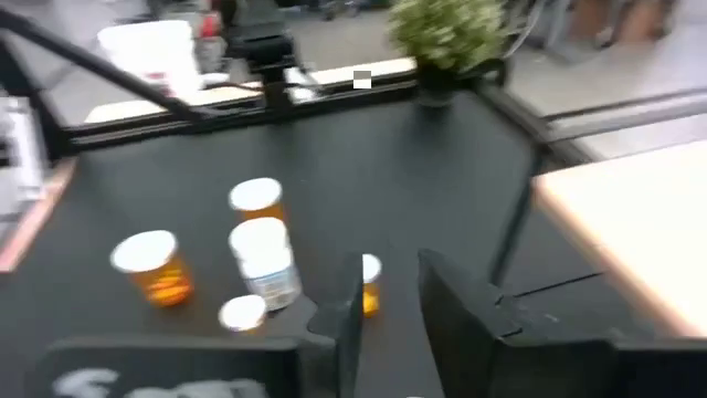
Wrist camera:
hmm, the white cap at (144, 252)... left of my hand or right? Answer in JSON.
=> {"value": "left"}
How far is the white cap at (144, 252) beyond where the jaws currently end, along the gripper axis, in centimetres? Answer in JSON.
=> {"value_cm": 19.3}
